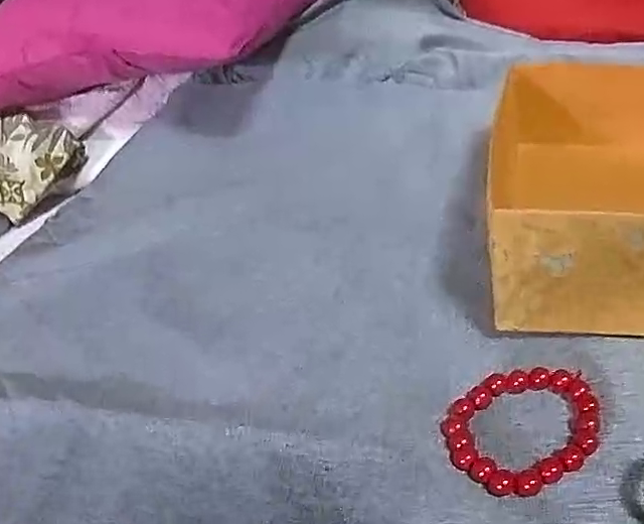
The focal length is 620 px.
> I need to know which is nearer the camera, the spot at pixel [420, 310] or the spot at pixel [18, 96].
The spot at pixel [420, 310]
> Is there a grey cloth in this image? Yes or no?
Yes
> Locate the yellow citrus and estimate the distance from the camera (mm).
No yellow citrus in view, so I can't say.
